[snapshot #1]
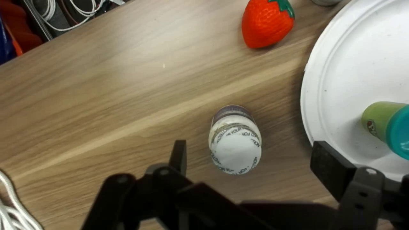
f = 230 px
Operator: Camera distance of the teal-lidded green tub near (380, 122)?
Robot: 8.4 inches
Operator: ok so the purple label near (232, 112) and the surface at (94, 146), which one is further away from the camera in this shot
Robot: the surface at (94, 146)
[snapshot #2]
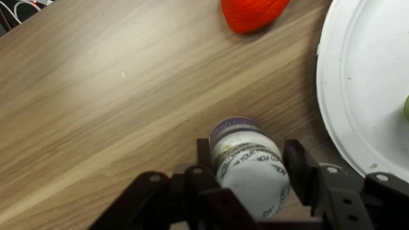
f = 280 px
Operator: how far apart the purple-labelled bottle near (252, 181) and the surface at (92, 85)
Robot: 5.9 inches
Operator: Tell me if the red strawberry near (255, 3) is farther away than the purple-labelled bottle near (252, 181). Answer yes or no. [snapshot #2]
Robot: yes
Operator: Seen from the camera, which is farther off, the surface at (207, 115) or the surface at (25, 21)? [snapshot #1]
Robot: the surface at (25, 21)
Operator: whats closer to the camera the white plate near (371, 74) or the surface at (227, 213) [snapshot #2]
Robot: the surface at (227, 213)
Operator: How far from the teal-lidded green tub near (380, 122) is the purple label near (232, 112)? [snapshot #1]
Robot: 5.3 inches
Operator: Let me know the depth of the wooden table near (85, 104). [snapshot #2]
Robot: 8.8 inches
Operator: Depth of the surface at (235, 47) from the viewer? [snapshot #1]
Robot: 9.6 inches
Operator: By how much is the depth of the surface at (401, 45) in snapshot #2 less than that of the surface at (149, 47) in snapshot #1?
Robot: 1.7 inches
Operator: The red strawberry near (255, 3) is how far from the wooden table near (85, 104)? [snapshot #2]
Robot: 5.9 inches
